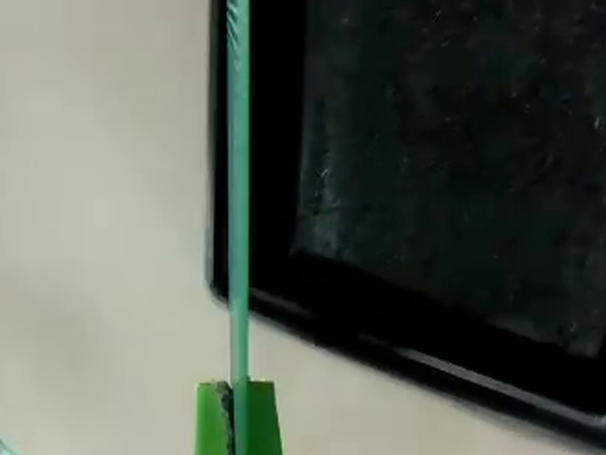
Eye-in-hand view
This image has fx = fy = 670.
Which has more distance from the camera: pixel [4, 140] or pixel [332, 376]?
Pixel [4, 140].
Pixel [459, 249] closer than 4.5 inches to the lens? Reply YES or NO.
NO.
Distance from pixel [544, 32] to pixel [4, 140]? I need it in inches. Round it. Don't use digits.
Eleven inches.
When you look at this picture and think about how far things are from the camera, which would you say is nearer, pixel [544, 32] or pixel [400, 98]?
Pixel [544, 32].
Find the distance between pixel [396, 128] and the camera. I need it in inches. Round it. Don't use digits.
Seven inches.
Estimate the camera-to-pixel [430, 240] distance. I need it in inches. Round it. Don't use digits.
Seven inches.
